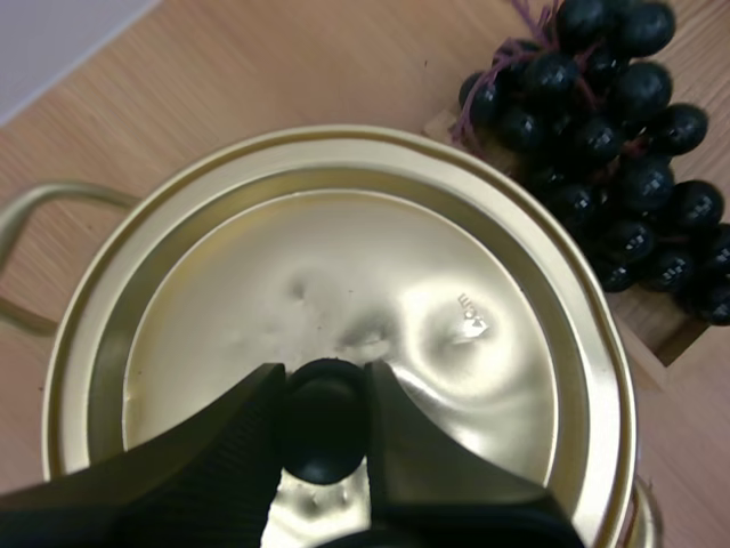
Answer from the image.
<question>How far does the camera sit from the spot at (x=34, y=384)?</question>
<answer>approximately 24.3 cm</answer>
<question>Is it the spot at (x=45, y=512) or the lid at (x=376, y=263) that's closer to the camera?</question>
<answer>the spot at (x=45, y=512)</answer>
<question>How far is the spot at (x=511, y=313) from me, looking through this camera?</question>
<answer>approximately 14.8 cm</answer>
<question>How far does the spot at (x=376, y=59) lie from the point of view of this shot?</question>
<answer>approximately 27.1 cm</answer>
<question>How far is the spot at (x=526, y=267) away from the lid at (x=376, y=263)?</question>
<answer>approximately 4.9 cm</answer>
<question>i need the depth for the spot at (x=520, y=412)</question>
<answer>approximately 14.6 cm</answer>
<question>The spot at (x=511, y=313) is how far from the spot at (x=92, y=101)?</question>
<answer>approximately 27.4 cm</answer>
